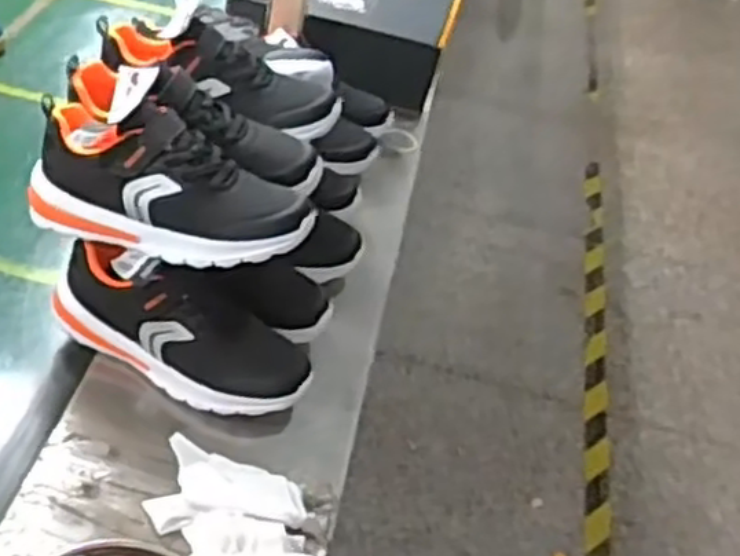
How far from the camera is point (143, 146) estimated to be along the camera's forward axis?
82.0cm

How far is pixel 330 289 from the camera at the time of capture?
108.8cm

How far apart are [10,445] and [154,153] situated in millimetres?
307

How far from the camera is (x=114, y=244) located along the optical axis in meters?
0.862

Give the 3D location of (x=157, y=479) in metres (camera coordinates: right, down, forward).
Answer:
(-0.188, 0.179, 0.802)

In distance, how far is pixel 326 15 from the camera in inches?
56.70

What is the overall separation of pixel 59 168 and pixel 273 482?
13.85 inches

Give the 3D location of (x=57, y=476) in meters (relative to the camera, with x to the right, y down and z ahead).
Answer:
(-0.276, 0.177, 0.786)

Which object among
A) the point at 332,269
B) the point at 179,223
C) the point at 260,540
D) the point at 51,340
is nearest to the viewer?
the point at 260,540

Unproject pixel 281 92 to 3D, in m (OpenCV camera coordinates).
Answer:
(-0.101, -0.203, 1.040)

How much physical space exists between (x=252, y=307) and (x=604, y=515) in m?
1.257

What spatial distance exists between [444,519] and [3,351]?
43.31 inches

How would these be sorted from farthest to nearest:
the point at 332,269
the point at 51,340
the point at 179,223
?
the point at 332,269, the point at 51,340, the point at 179,223

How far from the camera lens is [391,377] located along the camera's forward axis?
211.6 centimetres

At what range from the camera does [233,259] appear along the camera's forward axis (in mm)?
833

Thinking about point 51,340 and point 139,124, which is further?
point 51,340

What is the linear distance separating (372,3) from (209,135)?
0.777 metres

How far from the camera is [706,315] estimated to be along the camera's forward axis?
2.724 meters

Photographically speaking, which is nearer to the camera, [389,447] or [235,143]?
[235,143]

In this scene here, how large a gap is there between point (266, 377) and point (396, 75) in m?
0.715

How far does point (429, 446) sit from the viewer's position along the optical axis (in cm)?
194.7

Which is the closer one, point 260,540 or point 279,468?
point 260,540

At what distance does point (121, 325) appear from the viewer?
0.875 m
